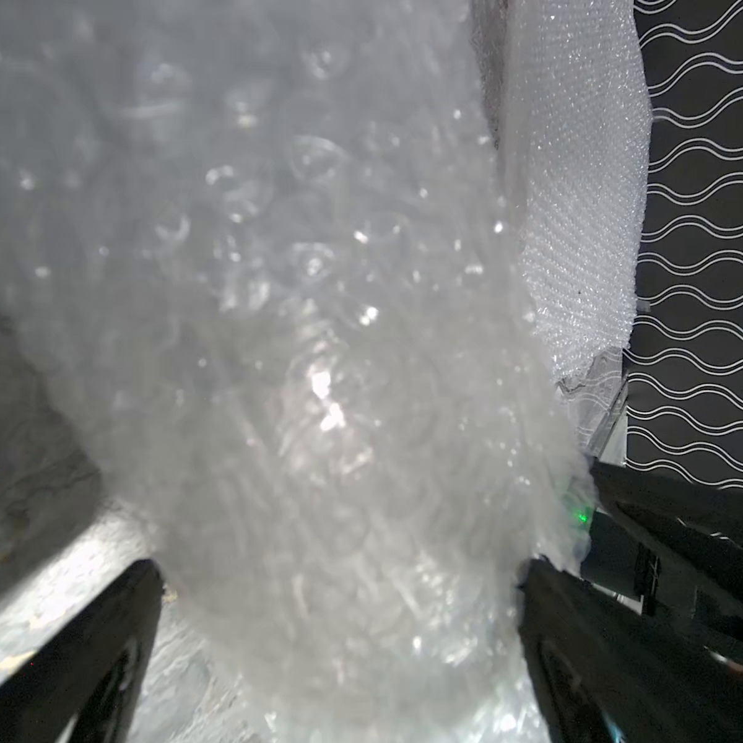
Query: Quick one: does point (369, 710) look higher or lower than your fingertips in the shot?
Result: In the shot, point (369, 710) appears lower than the fingertips.
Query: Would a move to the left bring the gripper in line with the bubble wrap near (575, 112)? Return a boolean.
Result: false
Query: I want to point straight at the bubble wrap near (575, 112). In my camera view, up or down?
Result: Go up to aim at the bubble wrap near (575, 112).
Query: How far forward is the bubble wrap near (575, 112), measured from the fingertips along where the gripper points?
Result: Roughly 282 millimeters.
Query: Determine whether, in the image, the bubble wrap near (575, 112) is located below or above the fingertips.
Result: The bubble wrap near (575, 112) appears above the fingertips in the image.
